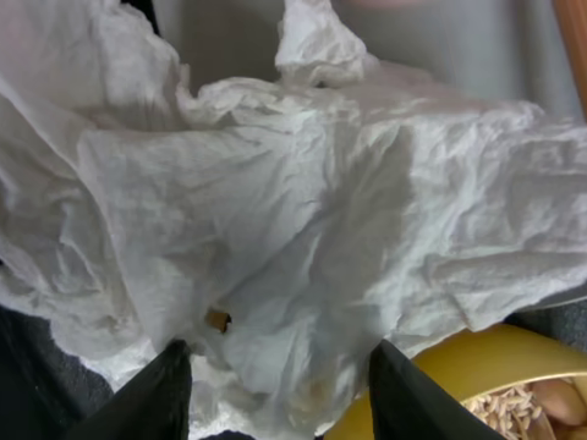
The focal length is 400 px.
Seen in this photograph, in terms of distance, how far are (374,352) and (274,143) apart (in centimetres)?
5.1

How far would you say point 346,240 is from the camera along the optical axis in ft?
0.275

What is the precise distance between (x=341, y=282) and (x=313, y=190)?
0.067 ft

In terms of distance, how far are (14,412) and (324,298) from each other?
12.0 cm

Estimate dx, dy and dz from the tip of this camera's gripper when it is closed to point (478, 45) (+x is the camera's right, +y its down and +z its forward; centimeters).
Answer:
(5.8, -8.6, 2.4)

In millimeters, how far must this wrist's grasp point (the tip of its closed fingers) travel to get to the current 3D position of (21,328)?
92

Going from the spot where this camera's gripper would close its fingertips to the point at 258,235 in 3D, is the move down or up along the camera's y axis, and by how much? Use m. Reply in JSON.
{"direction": "up", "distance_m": 0.031}

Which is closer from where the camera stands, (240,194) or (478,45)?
(240,194)

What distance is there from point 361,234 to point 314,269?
0.012 m

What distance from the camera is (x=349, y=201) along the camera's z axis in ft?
0.274

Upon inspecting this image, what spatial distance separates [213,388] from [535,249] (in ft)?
0.254

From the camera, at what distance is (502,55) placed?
0.120m

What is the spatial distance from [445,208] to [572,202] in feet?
0.086

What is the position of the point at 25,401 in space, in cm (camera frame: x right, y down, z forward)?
(-9.1, 6.2, 13.1)

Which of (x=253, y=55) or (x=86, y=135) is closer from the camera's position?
(x=86, y=135)

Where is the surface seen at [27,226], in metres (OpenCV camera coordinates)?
(-0.058, 0.001, 0.085)

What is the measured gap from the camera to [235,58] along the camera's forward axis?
0.377 feet

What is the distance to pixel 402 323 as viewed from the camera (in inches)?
3.43

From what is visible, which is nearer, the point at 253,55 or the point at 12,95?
the point at 12,95

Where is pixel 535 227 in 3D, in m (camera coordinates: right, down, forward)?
(0.050, 0.002, 0.084)

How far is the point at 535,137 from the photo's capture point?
82mm

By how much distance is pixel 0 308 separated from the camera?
0.124 meters

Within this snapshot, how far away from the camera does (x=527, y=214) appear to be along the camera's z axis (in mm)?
83

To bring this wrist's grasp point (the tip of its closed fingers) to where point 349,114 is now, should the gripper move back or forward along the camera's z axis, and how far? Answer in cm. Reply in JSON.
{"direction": "back", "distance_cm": 1.8}

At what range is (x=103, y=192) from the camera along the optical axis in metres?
0.077
